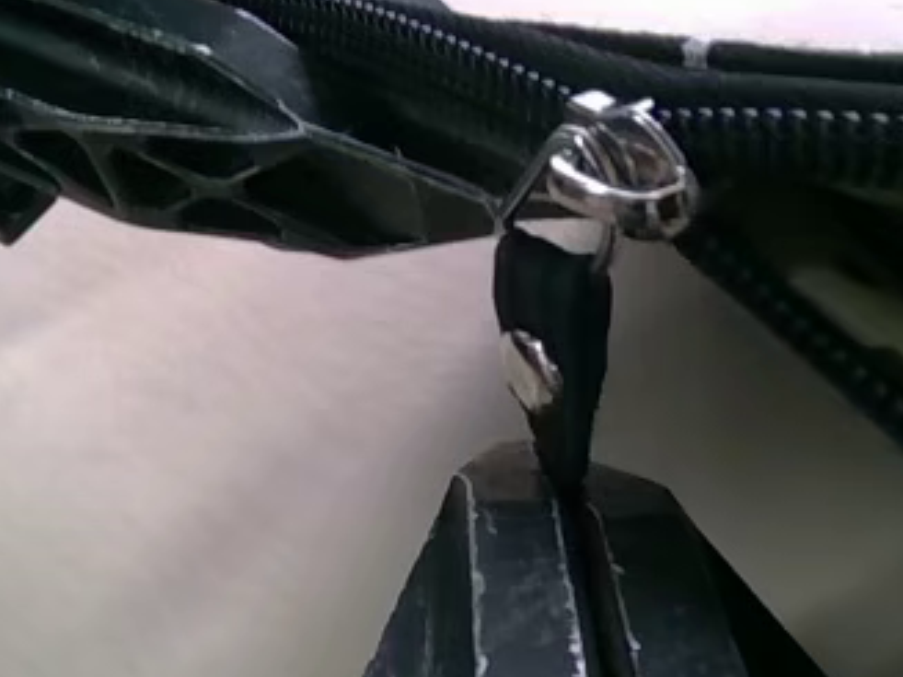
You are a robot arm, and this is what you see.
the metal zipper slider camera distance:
3 inches
